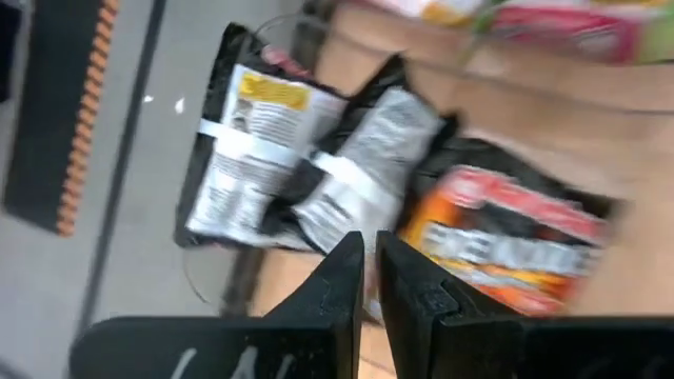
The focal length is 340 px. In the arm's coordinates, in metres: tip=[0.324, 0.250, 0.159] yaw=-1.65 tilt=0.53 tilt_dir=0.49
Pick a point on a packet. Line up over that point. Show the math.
Packet: at (270, 110)
Going straight down, the gripper lands at: (415, 235)
Gap right in the image ~ -0.067 m
Gap up in the image ~ 0.071 m
Image right, in the arm's axes = (cos(yaw), sin(yaw)) = (cos(-1.65), sin(-1.65)) = (-0.079, -0.997)
Image up, in the arm's axes = (-sin(yaw), cos(yaw)) = (0.997, -0.079)
Move = gap right * image right + gap up * image up = -0.067 * (-0.079, -0.997) + 0.071 * (0.997, -0.079) = (0.076, 0.061) m
New position = tip + move = (0.324, 0.250) + (0.076, 0.061) = (0.400, 0.311) m
Length of the move = sqrt(0.076**2 + 0.061**2) = 0.097 m
Lined up already (within 0.02 m)? 0.097 >= 0.02, so no
